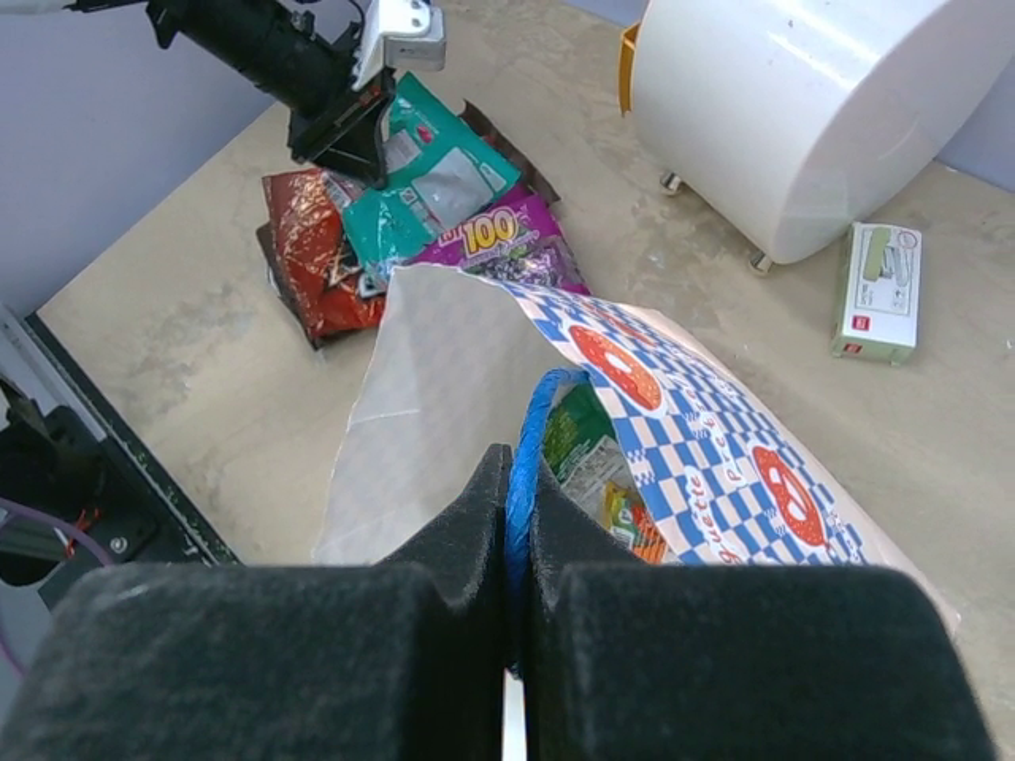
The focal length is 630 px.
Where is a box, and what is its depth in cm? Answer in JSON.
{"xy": [879, 278], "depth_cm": 50.8}
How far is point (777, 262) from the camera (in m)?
0.52
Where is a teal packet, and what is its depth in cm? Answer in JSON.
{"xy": [446, 175], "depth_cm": 57.8}
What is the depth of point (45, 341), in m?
0.69
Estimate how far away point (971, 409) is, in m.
0.49
